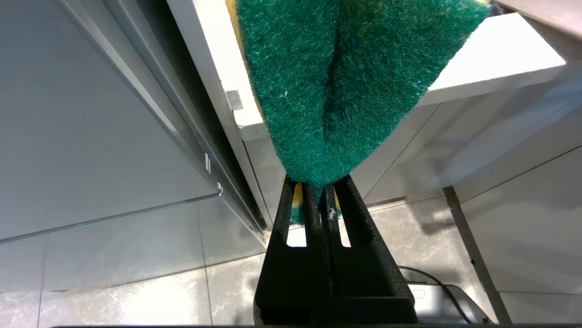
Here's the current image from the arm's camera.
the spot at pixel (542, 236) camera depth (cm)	75.6
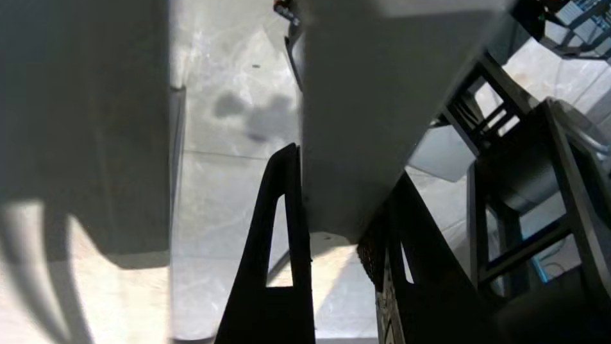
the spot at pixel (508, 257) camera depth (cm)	43.7
